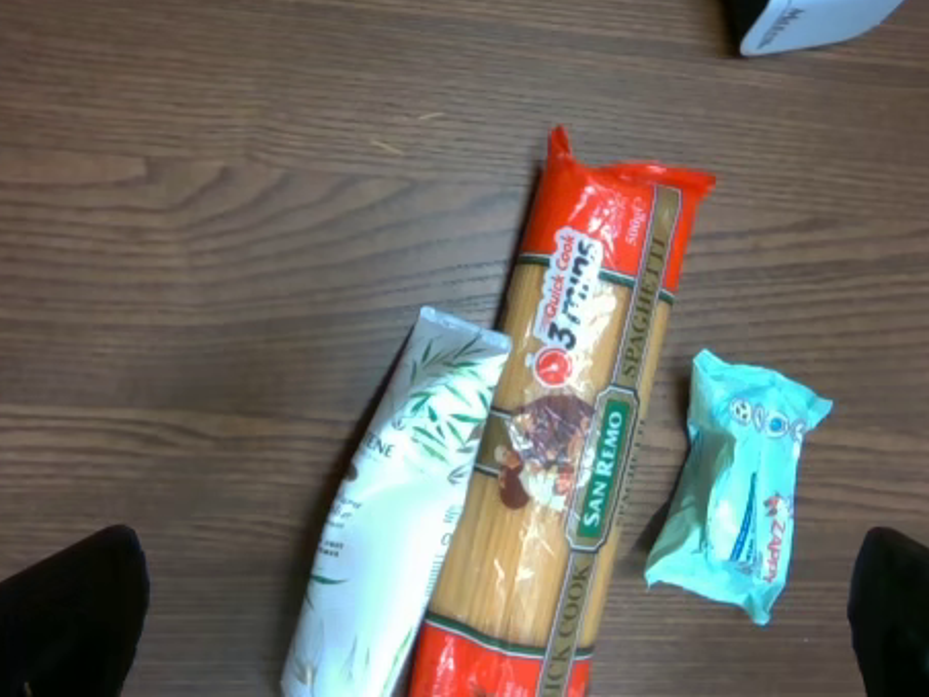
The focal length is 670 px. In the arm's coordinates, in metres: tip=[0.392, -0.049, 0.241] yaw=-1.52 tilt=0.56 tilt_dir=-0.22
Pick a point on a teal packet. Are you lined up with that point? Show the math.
Teal packet: pixel (720, 554)
Where the gripper would land: (410, 442)
Offset right in the picture: about 0.145 m
Offset up in the picture: about -0.053 m
Picture right, in the arm's axes = (cos(yaw), sin(yaw)) = (cos(-1.52), sin(-1.52)) = (0.051, -0.999)
Picture up, in the arm's axes = (-sin(yaw), cos(yaw)) = (0.999, 0.051)
Move = offset right * picture right + offset up * picture up = 0.145 * (0.051, -0.999) + (-0.053) * (0.999, 0.051) = (-0.046, -0.148) m
Goal = tip + move = (0.392, -0.049) + (-0.046, -0.148) = (0.346, -0.197) m
Length of the move = sqrt((-0.046)^2 + (-0.148)^2) = 0.155 m
Lined up (within 0.02 m)? 0.155 >= 0.02, so no
